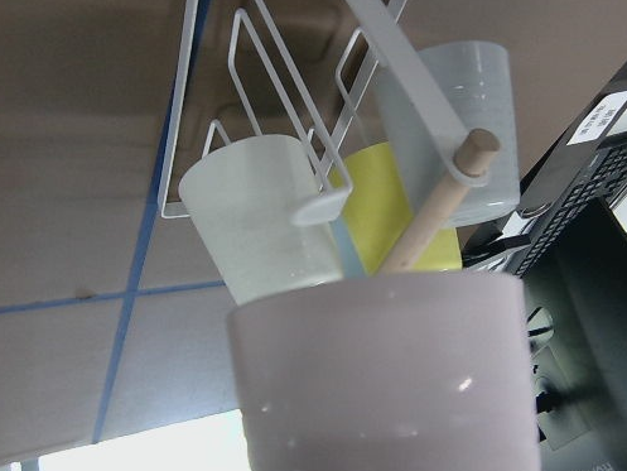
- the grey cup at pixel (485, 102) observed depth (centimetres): 25.9
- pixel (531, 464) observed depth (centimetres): 11.9
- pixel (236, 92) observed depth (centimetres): 36.4
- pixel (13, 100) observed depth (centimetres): 32.1
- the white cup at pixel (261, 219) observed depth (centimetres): 25.4
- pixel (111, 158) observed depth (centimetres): 38.1
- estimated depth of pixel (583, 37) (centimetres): 43.2
